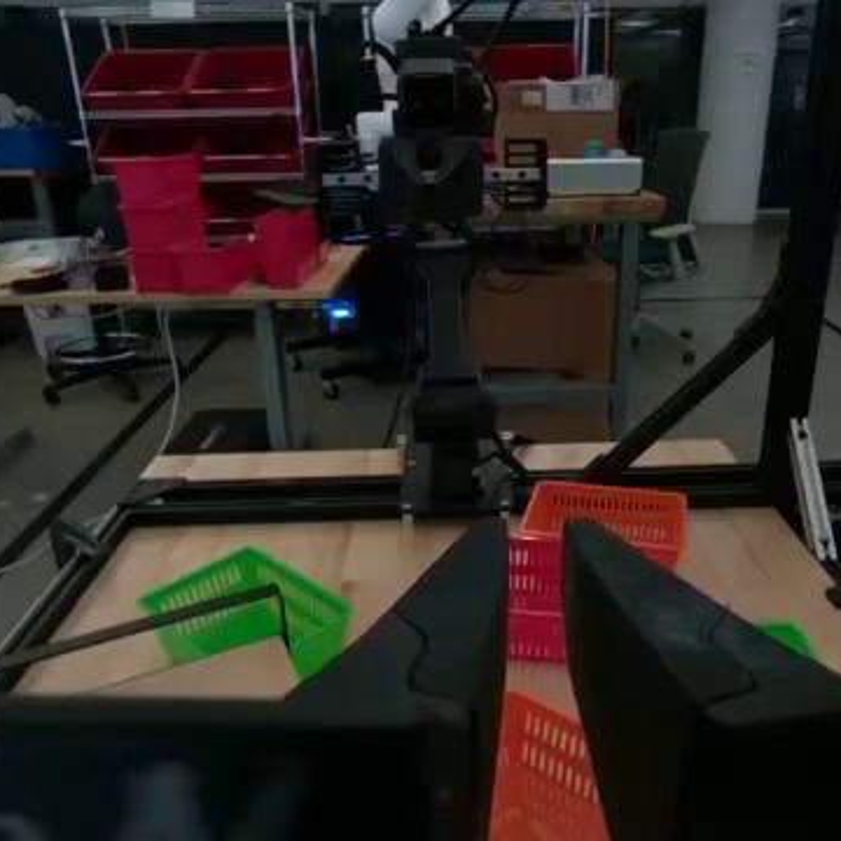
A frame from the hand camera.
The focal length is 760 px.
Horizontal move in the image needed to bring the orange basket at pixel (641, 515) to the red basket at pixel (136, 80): left.
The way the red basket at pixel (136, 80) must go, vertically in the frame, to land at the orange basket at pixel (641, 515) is down.
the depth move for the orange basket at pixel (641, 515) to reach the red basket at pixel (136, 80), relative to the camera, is farther
